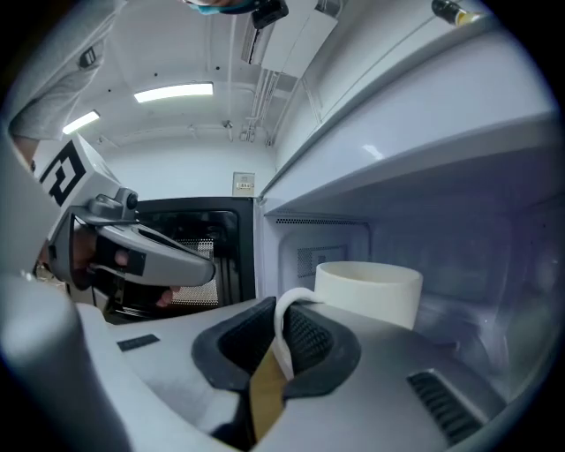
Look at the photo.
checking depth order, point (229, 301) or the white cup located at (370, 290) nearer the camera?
white cup located at (370, 290)
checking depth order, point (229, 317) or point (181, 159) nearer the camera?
point (229, 317)
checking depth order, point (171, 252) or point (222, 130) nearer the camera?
point (171, 252)
